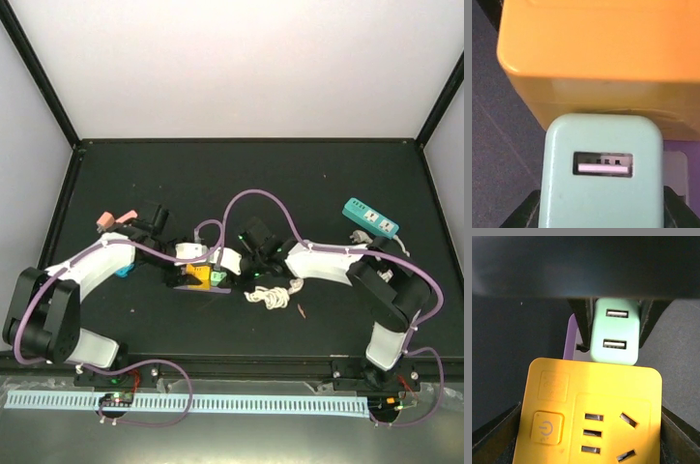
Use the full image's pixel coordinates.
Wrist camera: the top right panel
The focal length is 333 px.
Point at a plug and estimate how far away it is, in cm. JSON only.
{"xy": [601, 208], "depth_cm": 6.7}
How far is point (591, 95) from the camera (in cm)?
6.7
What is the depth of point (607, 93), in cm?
6.5
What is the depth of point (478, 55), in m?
0.161
